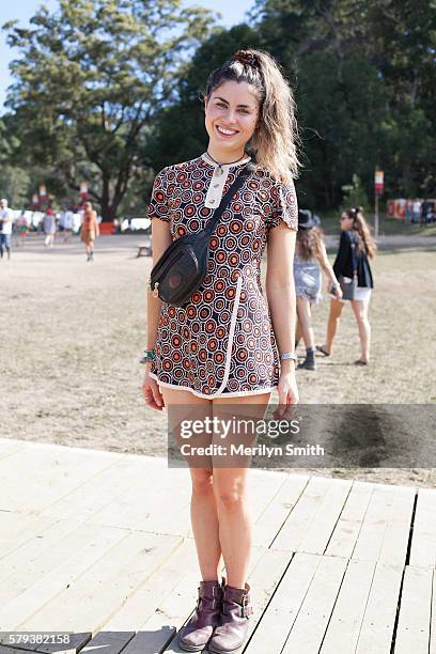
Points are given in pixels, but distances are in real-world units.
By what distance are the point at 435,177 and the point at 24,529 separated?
41.2m

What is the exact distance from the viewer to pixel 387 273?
20.2 m

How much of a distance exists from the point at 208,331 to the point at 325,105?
141 feet

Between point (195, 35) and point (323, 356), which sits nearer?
point (323, 356)

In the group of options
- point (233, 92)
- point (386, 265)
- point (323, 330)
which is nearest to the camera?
point (233, 92)

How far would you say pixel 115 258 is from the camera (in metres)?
27.1

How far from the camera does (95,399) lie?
23.4 feet

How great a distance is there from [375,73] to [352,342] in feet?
125

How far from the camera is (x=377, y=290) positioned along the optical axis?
16516 millimetres

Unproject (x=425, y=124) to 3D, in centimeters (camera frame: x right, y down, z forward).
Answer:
(1096, -1068, 4091)

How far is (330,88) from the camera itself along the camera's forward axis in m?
43.5

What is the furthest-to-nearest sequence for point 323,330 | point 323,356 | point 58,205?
1. point 58,205
2. point 323,330
3. point 323,356

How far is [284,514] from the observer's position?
12.9ft

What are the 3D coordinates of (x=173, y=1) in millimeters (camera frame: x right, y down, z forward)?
(-2834, -20797, 49562)

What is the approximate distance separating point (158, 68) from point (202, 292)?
161 feet

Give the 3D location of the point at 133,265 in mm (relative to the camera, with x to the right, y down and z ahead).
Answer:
(-2600, -1881, 23734)

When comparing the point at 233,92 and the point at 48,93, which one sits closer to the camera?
the point at 233,92

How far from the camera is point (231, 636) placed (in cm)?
268

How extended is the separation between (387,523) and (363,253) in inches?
197

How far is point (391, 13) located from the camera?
45.2m

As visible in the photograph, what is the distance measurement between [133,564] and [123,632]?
20.7 inches

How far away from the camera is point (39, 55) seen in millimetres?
48250

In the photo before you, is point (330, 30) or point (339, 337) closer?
point (339, 337)
